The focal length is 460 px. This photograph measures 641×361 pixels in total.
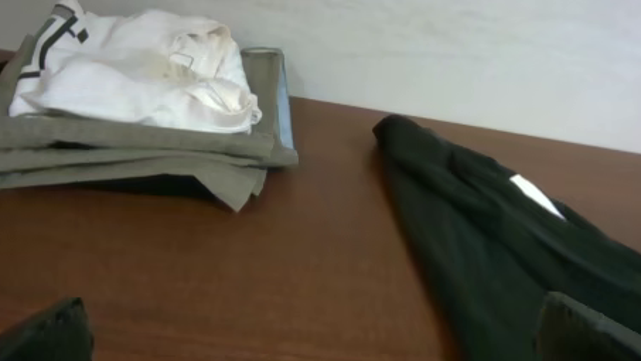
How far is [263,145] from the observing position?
0.410 m

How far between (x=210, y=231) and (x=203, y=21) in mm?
270

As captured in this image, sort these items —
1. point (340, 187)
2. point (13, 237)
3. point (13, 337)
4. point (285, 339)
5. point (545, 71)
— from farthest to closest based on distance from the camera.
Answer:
point (545, 71), point (340, 187), point (13, 237), point (285, 339), point (13, 337)

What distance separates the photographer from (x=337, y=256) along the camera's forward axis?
372 millimetres

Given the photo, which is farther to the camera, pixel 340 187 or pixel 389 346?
pixel 340 187

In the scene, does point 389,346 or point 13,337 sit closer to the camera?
point 13,337

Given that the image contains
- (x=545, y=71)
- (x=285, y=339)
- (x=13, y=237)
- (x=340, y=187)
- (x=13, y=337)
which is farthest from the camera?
(x=545, y=71)

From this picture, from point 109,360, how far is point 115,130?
0.184 m

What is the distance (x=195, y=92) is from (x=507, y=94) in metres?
0.404

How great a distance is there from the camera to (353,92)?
61.2 centimetres

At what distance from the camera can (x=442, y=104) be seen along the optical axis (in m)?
0.611

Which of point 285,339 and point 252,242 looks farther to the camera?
point 252,242

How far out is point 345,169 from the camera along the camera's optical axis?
48.4cm

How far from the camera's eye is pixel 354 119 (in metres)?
0.586

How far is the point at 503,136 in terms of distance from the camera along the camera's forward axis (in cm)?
61.0

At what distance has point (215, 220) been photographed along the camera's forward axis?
38.6 cm

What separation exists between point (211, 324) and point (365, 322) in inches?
4.08

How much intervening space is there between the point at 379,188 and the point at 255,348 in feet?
0.725

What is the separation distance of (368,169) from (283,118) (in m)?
0.107

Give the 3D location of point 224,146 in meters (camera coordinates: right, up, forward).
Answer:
(-0.084, 0.030, 0.398)

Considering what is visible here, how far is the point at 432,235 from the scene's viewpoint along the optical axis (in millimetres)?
405

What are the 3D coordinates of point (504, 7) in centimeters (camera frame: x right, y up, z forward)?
(22.1, 20.8, 54.2)

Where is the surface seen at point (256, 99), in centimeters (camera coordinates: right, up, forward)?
(-7.0, 8.9, 50.2)
